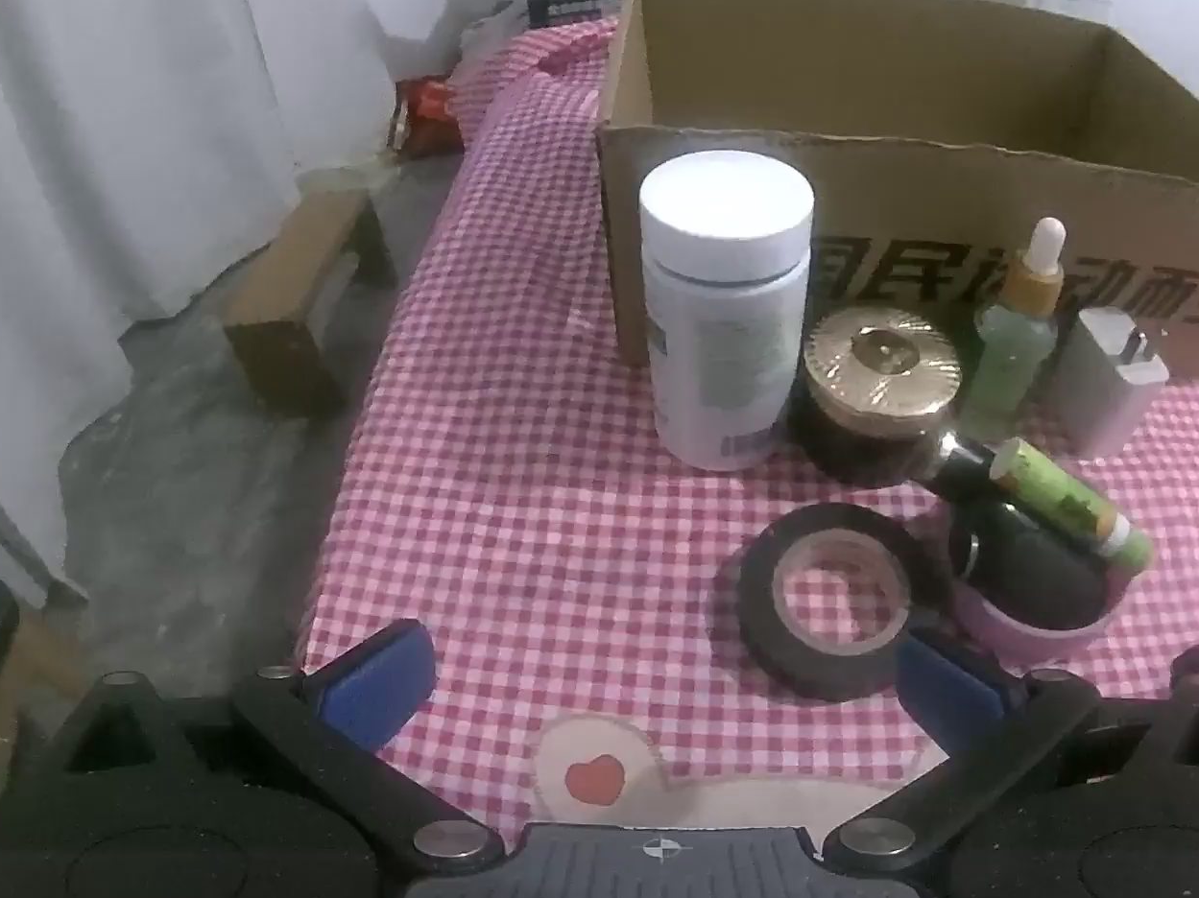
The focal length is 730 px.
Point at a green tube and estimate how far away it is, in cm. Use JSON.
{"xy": [1022, 467], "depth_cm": 18.6}
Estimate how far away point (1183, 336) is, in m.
0.254
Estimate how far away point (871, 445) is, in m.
0.233
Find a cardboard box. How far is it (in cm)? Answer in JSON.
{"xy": [942, 121], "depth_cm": 38.6}
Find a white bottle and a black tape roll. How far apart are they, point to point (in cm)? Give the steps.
White bottle: at (723, 216), depth ≈ 18.1 cm
Black tape roll: at (814, 667), depth ≈ 19.7 cm
Offset across the image ≈ 12.5 cm
Depth offset = 19.7 - 18.1 = 1.6 cm
Distance = √(offset across the image² + depth offset²) = √(12.5² + 1.6²) = 12.6 cm
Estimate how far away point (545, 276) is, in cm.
32.1
